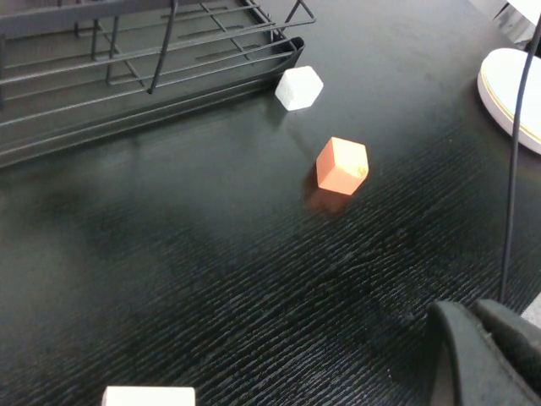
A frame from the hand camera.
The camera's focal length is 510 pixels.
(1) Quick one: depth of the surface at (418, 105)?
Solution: Approx. 65.6 centimeters
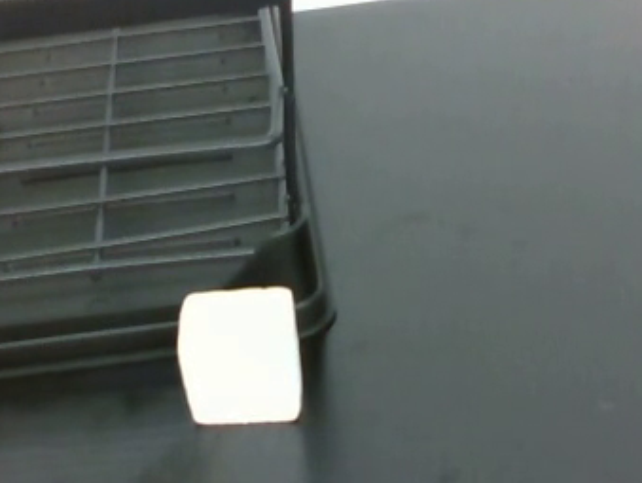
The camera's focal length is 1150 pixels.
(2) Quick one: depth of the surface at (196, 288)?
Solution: Approx. 39.9 centimeters
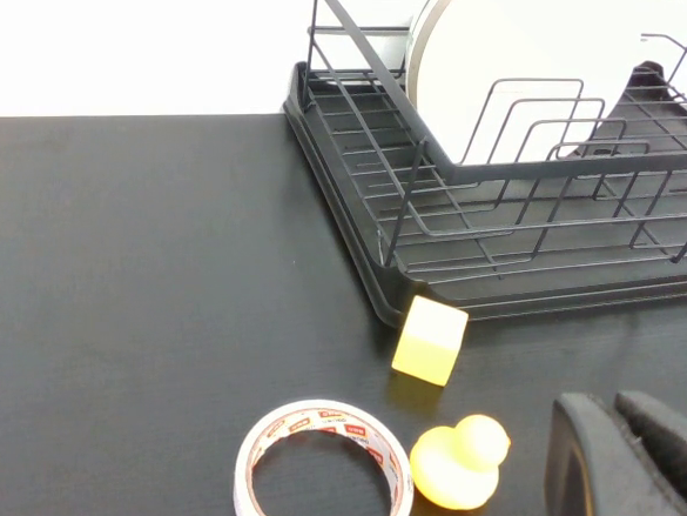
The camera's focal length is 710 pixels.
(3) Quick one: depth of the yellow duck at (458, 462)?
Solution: Approx. 38.6 centimeters
